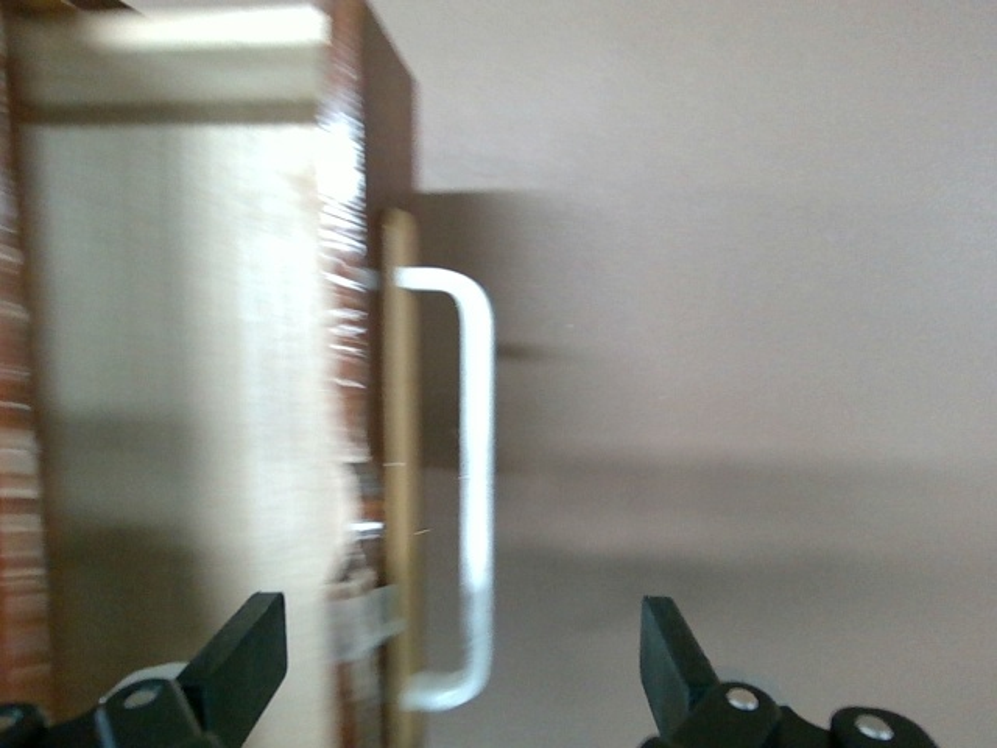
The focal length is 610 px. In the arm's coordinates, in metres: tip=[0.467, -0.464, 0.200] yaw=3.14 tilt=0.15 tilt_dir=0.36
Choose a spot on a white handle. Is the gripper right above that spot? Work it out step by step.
White handle: at (455, 694)
Going straight down, the gripper lands at: (533, 435)
Gap right in the picture: about -0.017 m
Gap up in the picture: about -0.066 m
Picture right, in the arm's axes = (cos(yaw), sin(yaw)) = (cos(3.14), sin(3.14)) = (-1.000, 0.002)
Picture up, in the arm's axes = (-sin(yaw), cos(yaw)) = (-0.002, -1.000)
Move = gap right * picture right + gap up * picture up = -0.017 * (-1.000, 0.002) + (-0.066) * (-0.002, -1.000) = (0.017, 0.066) m
New position = tip + move = (0.467, -0.464) + (0.017, 0.066) = (0.484, -0.398) m
Length of the move = sqrt(0.017^2 + 0.066^2) = 0.068 m
Lined up (within 0.02 m)? 0.068 >= 0.02, so no
